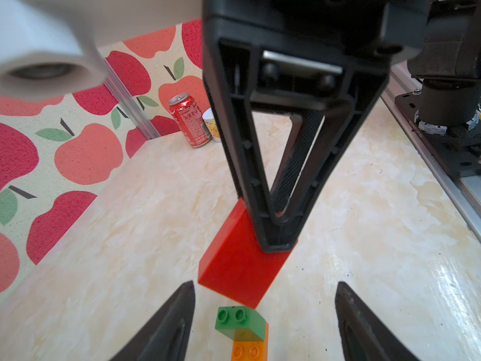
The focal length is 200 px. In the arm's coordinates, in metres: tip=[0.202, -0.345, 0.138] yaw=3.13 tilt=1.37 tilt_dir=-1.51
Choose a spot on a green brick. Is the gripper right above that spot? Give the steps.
Green brick: pixel (241, 322)
Going straight down, the gripper lands at: (317, 357)
Error right in the picture ≈ -0.046 m
Error up in the picture ≈ 0.012 m
Picture right, in the arm's axes = (cos(yaw), sin(yaw)) = (cos(3.13), sin(3.13)) = (-1.000, 0.012)
Picture up, in the arm's axes = (-sin(yaw), cos(yaw)) = (-0.012, -1.000)
Move = error right · picture right + error up · picture up = -0.046 · (-1.000, 0.012) + 0.012 · (-0.012, -1.000) = (0.046, -0.013) m
Goal = tip + move = (0.202, -0.345) + (0.046, -0.013) = (0.248, -0.358) m
Length of the move = √(0.046² + (-0.013)²) = 0.048 m
Lined up (within 0.02 m)? 0.048 ≥ 0.02, so no
